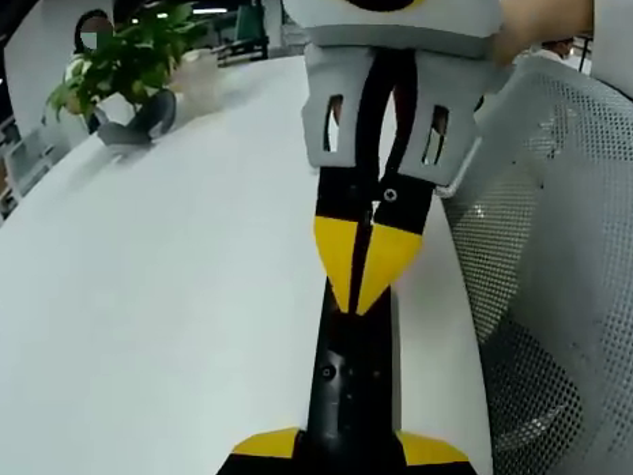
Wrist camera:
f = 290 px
ok so the round white table at x=134, y=334 and the spot at pixel x=244, y=157, which one is further away from the camera in this shot
Options: the spot at pixel x=244, y=157 | the round white table at x=134, y=334
Answer:
the spot at pixel x=244, y=157
Straight-line distance, the spot at pixel x=244, y=157 to the round white table at x=134, y=334?
Options: 64 cm | 39 cm | 15 cm | 24 cm
Answer:
24 cm
Compute the depth of the spot at pixel x=266, y=380 in camera coordinates.
Options: 4 cm | 25 cm | 14 cm | 8 cm
Answer:
14 cm
If you measured from the camera, would the spot at pixel x=460, y=60 or the spot at pixel x=168, y=402 be closer?
Options: the spot at pixel x=460, y=60 | the spot at pixel x=168, y=402
Answer:
the spot at pixel x=460, y=60
please estimate depth for the spot at pixel x=121, y=423
Options: 28 cm | 8 cm | 12 cm | 18 cm
Answer:
12 cm
Is the distance from the camera to the spot at pixel x=184, y=72 smaller than the distance from the camera to the spot at pixel x=222, y=395?
Options: No | Yes
Answer:
No
